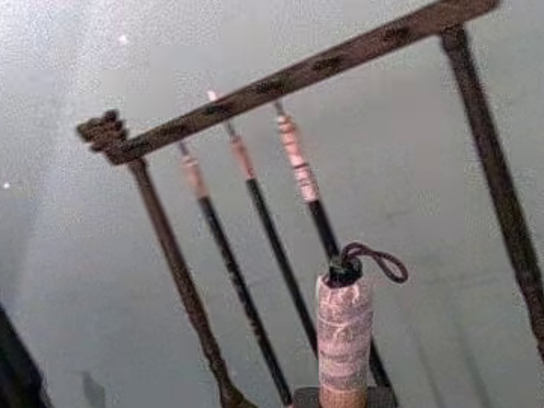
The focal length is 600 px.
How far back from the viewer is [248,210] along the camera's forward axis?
562mm

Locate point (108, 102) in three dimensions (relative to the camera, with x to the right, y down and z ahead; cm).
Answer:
(-16.9, -10.6, 63.2)

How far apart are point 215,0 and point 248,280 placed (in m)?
0.27

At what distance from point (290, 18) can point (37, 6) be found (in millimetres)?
329

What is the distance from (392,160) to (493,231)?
0.09m

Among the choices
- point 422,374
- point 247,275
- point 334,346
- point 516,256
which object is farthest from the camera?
point 247,275

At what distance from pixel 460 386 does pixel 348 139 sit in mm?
225

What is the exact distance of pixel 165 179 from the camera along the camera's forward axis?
0.62 metres

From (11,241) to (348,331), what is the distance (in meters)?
0.85

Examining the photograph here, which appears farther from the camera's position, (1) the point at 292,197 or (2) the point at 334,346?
(1) the point at 292,197

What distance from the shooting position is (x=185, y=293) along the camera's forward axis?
44.6cm

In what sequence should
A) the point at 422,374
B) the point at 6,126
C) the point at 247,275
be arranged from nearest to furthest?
1. the point at 422,374
2. the point at 247,275
3. the point at 6,126

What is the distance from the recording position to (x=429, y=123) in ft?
1.35

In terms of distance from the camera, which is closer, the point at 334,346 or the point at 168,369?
the point at 334,346

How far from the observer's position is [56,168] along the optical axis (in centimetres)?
74.3

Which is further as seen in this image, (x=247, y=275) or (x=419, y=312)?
(x=247, y=275)

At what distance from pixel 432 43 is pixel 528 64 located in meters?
0.06

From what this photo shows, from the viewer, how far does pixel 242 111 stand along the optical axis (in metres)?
0.36

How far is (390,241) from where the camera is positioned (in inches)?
18.61

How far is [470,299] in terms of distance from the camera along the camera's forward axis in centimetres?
44.6

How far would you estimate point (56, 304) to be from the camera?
880mm

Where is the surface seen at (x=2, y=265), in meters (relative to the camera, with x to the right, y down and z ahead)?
(-0.411, 0.094, 0.937)

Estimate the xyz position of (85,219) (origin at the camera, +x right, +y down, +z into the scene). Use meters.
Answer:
(-0.227, 0.020, 0.747)
